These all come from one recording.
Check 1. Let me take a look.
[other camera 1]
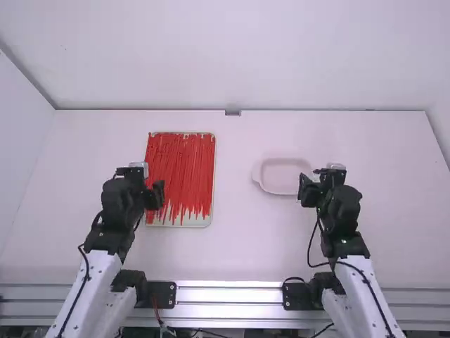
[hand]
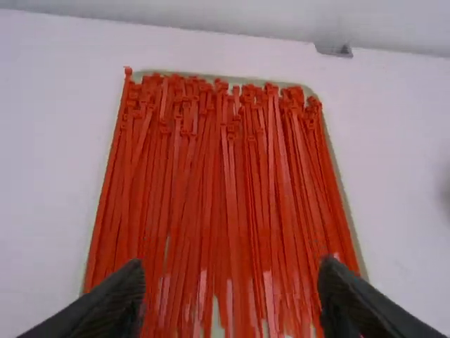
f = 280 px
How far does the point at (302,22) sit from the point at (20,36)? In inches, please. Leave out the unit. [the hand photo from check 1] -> 16.8
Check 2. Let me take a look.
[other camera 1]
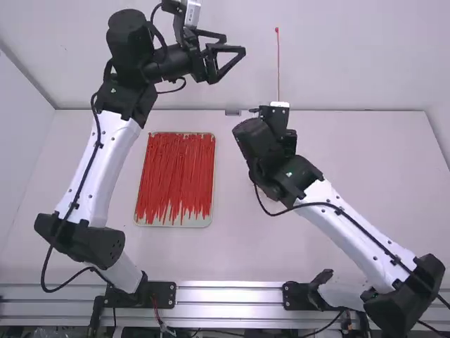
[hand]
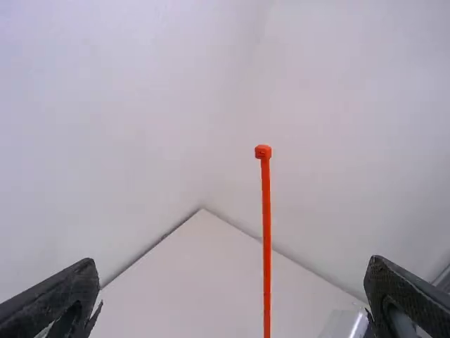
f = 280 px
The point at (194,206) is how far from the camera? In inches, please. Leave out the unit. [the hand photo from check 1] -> 11.0
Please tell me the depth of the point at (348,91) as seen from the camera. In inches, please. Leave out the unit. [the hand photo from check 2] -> 30.5
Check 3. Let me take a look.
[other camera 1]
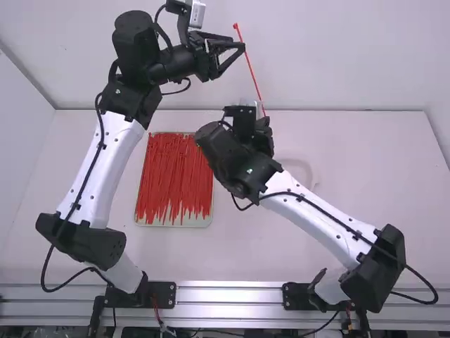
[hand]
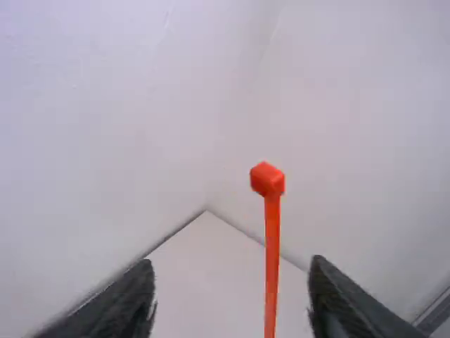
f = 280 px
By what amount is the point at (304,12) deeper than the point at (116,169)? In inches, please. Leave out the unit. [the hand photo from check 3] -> 9.8
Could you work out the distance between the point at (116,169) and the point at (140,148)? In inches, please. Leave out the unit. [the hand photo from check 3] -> 2.4
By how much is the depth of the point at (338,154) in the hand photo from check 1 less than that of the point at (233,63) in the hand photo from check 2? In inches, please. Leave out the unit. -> 16.6
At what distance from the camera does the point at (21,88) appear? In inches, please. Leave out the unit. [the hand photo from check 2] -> 12.4
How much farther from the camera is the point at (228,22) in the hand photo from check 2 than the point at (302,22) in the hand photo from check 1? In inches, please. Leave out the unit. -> 7.4
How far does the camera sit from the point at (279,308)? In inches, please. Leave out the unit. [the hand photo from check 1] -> 9.6
